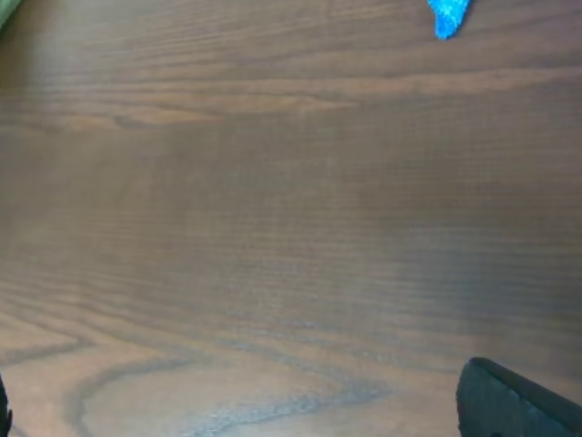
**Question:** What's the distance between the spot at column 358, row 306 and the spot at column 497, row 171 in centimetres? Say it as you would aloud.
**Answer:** eleven centimetres

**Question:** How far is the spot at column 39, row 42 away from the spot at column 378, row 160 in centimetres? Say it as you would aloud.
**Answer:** forty centimetres

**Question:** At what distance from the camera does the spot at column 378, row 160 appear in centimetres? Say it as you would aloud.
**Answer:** thirty centimetres

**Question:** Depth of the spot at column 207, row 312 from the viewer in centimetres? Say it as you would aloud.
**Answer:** twenty-nine centimetres

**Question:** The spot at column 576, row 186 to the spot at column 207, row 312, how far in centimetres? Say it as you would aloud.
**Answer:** twenty-one centimetres

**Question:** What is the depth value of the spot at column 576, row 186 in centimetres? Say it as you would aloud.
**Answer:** twenty-six centimetres

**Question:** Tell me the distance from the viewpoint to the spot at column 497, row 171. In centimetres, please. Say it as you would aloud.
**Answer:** twenty-eight centimetres

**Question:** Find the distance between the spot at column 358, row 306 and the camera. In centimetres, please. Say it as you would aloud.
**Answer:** twenty-seven centimetres

